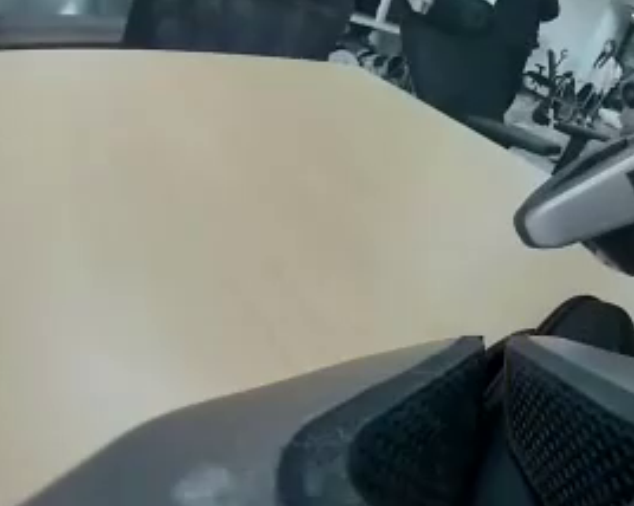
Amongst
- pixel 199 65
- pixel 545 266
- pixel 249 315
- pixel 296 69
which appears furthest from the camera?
pixel 296 69

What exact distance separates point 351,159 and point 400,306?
0.647ft

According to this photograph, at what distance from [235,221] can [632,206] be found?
257 millimetres

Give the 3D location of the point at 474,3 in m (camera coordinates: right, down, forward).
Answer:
(0.469, -0.862, 0.959)

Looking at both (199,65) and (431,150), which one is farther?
(199,65)

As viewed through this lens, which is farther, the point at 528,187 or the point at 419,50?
the point at 419,50

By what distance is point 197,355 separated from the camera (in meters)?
0.201

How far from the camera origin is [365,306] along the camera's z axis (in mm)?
238

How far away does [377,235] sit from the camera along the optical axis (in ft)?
0.962

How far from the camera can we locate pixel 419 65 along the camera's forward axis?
94.7cm

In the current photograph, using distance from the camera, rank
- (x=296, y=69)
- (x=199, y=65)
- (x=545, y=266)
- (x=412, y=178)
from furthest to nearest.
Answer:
1. (x=296, y=69)
2. (x=199, y=65)
3. (x=412, y=178)
4. (x=545, y=266)

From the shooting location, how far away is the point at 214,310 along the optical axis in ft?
0.732

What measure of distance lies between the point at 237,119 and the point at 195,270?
225mm

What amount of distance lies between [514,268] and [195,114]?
35.9 cm

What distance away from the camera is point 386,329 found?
22.5 cm

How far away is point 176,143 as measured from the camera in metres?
0.347

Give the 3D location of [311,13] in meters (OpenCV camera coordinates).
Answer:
(-0.056, -0.523, 0.730)

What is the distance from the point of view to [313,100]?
49.3 cm

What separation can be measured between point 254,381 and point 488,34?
1.349 m

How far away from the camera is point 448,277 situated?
263 mm

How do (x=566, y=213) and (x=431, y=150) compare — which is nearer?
(x=566, y=213)

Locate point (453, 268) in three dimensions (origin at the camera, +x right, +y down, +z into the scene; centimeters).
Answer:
(10.3, 1.5, 27.2)

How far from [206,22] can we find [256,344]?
795 millimetres
